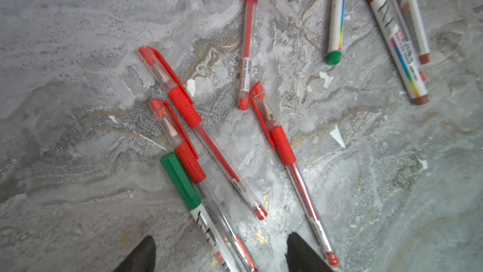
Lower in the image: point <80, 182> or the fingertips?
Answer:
The fingertips are lower in the image.
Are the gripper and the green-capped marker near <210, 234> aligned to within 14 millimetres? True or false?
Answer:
False.
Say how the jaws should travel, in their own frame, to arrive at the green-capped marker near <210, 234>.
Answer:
The gripper should go 0.01 metres left, 0.03 metres down and 0.02 metres forward.
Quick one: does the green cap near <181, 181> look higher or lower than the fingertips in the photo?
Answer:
In the photo, the green cap near <181, 181> appears higher than the fingertips.
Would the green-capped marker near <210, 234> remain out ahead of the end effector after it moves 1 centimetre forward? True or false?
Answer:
True.
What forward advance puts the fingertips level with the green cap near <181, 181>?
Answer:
0.04 metres ahead.
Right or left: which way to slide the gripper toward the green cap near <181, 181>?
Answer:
I'm going with left.
